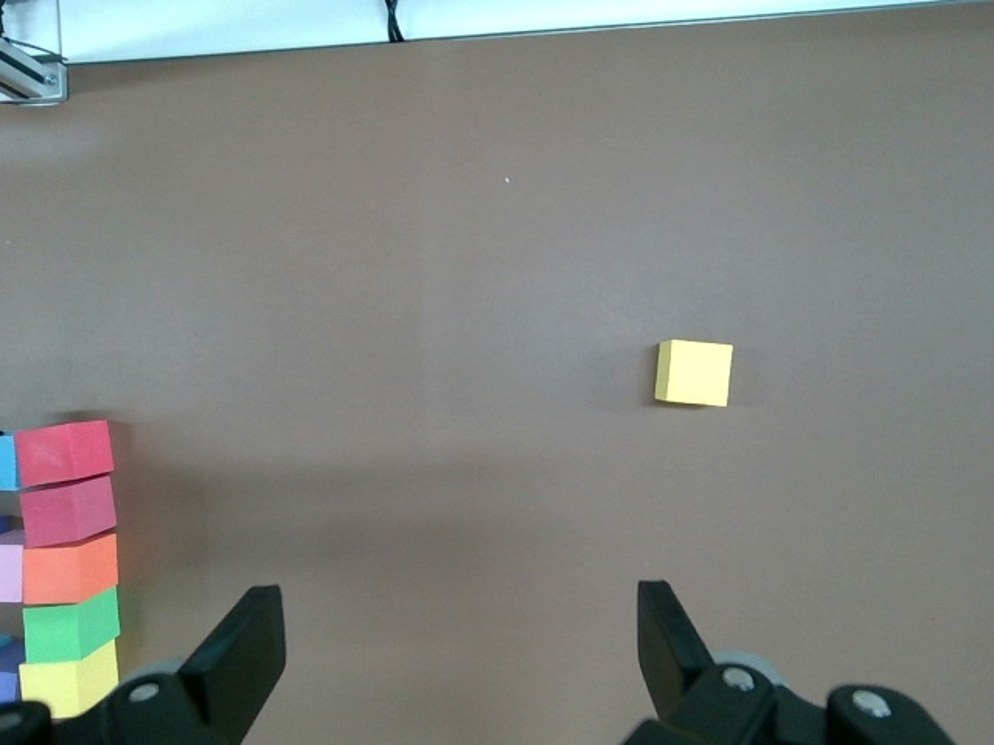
Which way, up or down in the image, would the orange block at 67,573 have to slide to end up at the yellow cube at 695,368?
Answer: Up
Looking at the picture, would you say the yellow cube at 695,368 is left or right of the orange block at 67,573?
Answer: Right
To get to the red block at 56,453 in this view, which way must the yellow cube at 695,368 slide, left or right?
Answer: Left
Is the yellow cube at 695,368 too big across to fit between gripper fingers set to 0.03 m? Answer yes or no.
Answer: Yes
Is a gripper opening of 0.08 m too small to fit around the red block at 56,453? Answer yes or no.
Answer: No
